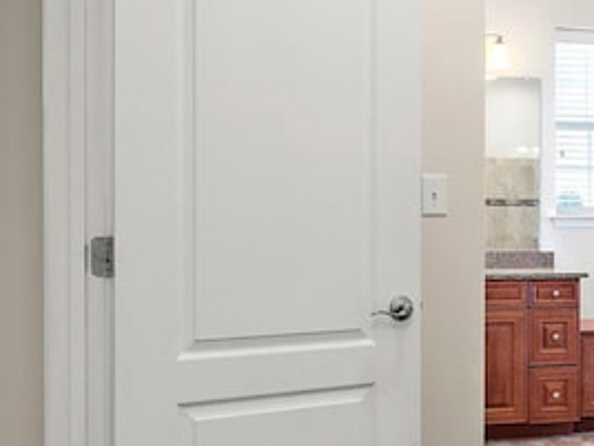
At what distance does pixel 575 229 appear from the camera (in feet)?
15.8

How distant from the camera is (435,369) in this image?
2.35m

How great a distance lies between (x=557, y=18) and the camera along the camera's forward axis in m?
4.80

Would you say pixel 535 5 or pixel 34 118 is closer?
pixel 34 118

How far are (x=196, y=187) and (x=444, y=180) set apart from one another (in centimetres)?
81

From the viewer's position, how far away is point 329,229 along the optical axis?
78.8 inches

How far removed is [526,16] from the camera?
15.7 ft

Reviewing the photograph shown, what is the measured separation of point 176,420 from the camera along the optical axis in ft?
6.11

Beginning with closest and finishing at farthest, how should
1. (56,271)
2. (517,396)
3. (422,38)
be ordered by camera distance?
(56,271)
(422,38)
(517,396)

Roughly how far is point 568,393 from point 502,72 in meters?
2.01

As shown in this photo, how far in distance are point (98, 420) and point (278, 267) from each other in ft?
1.72

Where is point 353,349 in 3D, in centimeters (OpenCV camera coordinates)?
(15, 33, 203)

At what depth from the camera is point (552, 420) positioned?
4229 mm

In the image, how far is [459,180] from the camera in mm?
2365

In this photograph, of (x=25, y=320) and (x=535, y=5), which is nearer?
(x=25, y=320)

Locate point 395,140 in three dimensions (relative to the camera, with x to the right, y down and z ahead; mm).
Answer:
(267, -219, 2080)

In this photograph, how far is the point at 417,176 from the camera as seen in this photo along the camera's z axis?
2100mm

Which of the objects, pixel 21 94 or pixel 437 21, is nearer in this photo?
pixel 21 94

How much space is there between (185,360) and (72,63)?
711mm

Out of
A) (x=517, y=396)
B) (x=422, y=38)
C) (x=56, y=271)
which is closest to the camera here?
(x=56, y=271)

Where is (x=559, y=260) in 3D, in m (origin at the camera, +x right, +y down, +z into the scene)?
(1.68, 0.24, 4.80)

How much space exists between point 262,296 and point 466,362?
0.78m

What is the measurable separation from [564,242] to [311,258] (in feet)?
10.8
